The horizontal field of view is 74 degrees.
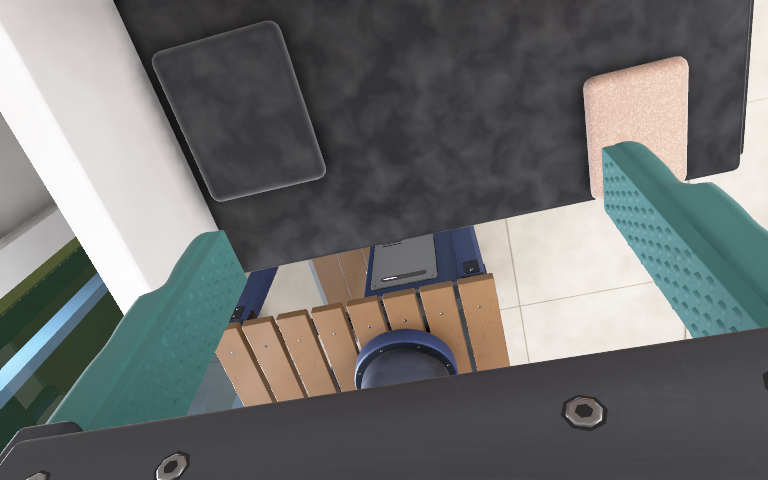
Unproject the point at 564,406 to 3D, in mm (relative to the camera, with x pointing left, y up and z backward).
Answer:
(-20, -19, -57)

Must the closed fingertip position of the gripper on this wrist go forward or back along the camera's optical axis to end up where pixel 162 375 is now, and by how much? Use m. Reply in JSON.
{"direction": "back", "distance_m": 0.039}

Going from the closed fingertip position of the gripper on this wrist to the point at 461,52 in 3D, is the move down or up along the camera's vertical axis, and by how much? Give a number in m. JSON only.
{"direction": "up", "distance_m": 0.241}

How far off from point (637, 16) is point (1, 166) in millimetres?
1190

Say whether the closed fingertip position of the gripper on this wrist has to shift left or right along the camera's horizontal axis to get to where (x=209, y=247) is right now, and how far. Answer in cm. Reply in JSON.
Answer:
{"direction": "left", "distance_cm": 5.8}

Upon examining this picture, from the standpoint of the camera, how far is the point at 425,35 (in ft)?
2.183

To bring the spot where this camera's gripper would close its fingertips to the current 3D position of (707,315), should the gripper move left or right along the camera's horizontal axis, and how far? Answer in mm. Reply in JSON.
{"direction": "right", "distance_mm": 51}

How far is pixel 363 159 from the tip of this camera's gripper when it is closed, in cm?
60.8

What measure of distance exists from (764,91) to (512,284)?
0.978 m

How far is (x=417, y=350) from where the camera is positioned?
0.942 m

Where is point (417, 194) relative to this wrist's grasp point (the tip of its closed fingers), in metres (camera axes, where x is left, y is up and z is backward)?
(-0.043, 0.062, -0.620)

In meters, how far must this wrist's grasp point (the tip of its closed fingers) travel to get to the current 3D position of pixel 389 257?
0.982

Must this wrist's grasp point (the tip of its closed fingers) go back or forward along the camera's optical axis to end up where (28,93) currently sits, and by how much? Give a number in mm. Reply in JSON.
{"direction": "forward", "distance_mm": 345}

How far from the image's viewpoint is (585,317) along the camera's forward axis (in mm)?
1965

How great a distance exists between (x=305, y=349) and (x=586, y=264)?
1.236 metres

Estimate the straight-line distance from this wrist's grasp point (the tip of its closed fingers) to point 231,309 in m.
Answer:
0.058

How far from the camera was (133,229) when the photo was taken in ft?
1.965

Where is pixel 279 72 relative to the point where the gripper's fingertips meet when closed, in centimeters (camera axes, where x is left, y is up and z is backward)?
(14.3, 21.1, -51.2)

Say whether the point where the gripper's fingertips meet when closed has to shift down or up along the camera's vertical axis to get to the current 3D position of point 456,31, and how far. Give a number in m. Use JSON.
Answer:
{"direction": "up", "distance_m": 0.263}

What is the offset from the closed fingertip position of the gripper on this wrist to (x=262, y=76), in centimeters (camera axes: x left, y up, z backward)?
(16.6, 20.7, -51.6)
